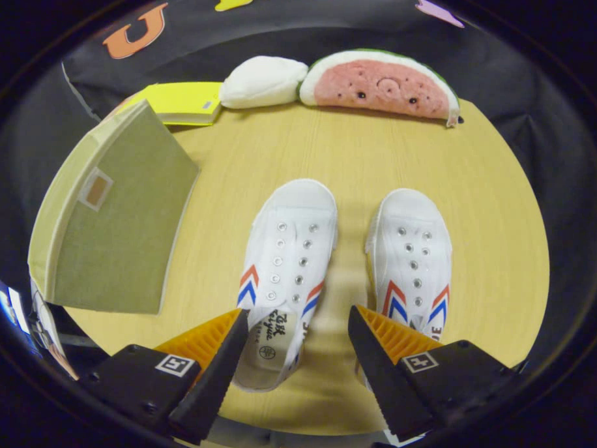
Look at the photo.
Input: With pixel (291, 300) as zero, what's the depth of pixel (332, 121)?
Output: 16.4 cm.
Input: Please tell me the depth of pixel (266, 120) as seen from the camera.
Output: 34.0 cm.
Input: which one is more distant pixel (280, 291) or pixel (191, 177)
Output: Pixel (191, 177).
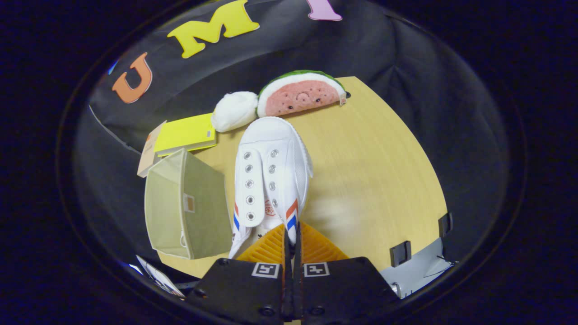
Input: With pixel (200, 248) as zero, what's the depth of pixel (407, 179)?
Output: 7.0 cm.
Input: Please tell me the depth of the pale wood bench at pixel (383, 180) as seen from the camera.
Output: 22.6 cm.
Input: which one is more distant pixel (403, 159) or pixel (202, 159)
Output: Pixel (202, 159).
